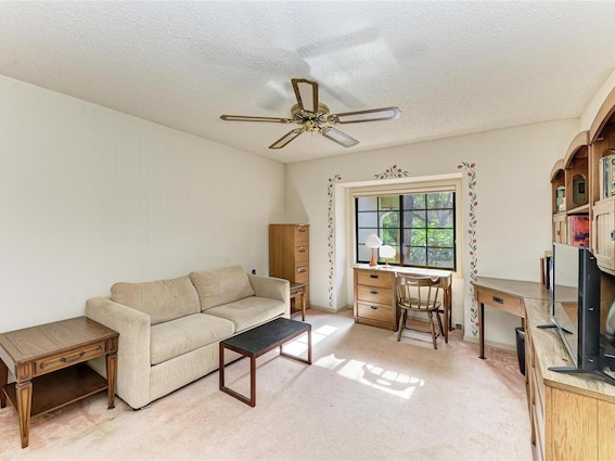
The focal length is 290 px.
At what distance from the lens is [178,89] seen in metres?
2.29

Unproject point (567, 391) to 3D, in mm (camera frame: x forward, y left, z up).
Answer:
(1078, -985, -607)

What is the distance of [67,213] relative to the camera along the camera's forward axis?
8.08ft

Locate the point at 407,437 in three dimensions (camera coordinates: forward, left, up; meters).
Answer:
(1.81, -0.63, -1.31)

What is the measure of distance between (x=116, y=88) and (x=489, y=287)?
148 inches

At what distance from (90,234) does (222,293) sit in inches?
55.9

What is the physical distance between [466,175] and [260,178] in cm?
282

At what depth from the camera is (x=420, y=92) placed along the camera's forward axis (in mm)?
2321

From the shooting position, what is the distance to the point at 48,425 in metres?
1.93

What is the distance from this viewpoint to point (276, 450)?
1.72 m

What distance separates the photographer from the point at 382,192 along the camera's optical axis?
4.43m

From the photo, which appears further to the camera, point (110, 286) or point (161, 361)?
point (110, 286)

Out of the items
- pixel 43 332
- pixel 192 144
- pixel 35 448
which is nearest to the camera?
pixel 35 448

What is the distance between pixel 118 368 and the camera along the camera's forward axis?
2.19m

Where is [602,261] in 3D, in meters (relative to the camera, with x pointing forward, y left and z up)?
(1.36, -1.40, -0.15)

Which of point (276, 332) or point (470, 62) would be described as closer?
point (470, 62)

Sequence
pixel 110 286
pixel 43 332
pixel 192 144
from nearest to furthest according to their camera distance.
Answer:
pixel 43 332
pixel 110 286
pixel 192 144

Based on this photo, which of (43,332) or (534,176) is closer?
(43,332)

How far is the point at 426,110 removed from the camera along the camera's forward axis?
2.65 metres

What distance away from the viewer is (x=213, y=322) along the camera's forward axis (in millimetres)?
2730

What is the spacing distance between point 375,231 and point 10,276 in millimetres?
4161

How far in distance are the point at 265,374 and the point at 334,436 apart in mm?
949

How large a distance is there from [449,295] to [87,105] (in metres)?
4.39
